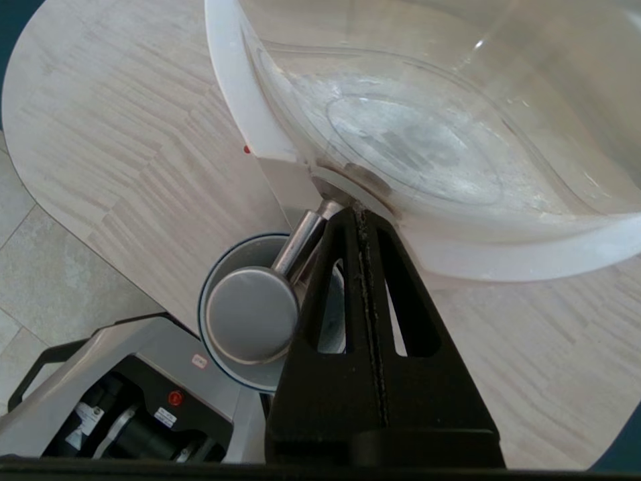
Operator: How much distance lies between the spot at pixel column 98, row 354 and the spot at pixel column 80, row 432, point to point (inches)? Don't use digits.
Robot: Seven inches
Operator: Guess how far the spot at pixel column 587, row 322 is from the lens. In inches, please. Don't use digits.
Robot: Fourteen inches
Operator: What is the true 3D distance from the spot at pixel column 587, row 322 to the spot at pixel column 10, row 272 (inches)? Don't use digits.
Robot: Fifty-seven inches
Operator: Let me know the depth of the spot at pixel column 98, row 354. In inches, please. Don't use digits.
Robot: Thirty-six inches
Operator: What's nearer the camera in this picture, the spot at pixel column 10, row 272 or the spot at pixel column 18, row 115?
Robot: The spot at pixel column 18, row 115
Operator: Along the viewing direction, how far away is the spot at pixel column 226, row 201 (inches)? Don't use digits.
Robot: Fifteen inches
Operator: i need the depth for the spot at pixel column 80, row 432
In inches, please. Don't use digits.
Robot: Thirty-six inches
